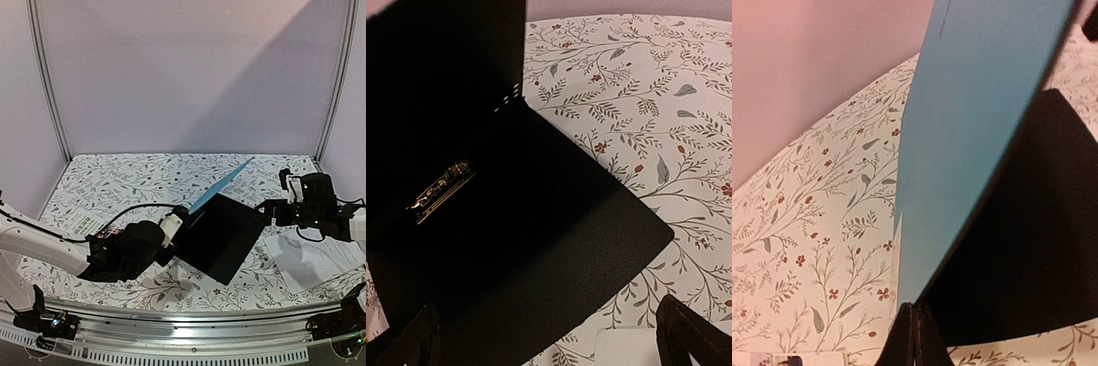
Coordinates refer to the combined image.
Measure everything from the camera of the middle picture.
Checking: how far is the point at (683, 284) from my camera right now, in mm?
about 183 mm
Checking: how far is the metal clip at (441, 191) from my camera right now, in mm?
about 305 mm
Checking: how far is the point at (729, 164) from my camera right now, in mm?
about 214 mm
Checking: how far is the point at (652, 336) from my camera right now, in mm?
about 171 mm
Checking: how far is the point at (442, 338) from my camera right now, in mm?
about 218 mm
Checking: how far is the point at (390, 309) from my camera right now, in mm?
about 250 mm
